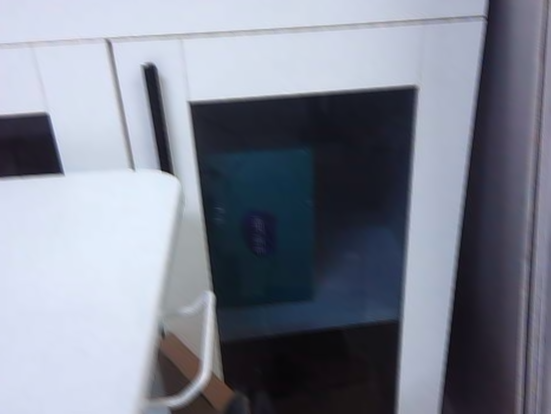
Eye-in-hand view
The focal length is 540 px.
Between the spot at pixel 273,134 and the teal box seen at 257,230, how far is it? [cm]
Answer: 14.4 centimeters
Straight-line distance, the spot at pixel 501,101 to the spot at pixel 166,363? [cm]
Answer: 47.6 centimeters
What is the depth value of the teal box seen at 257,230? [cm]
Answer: 71.0 centimeters
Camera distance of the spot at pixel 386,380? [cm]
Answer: 84.6 centimeters
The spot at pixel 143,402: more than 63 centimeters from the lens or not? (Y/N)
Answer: N
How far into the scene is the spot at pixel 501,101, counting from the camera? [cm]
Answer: 60.0 centimeters
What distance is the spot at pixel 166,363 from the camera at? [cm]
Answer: 60.0 centimeters
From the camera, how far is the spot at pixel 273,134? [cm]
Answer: 62.7 centimeters
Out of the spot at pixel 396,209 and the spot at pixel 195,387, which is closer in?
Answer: the spot at pixel 195,387
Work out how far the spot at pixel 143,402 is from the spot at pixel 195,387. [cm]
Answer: 3.5 centimeters
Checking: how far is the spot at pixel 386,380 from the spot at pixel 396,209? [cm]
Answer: 31.1 centimeters
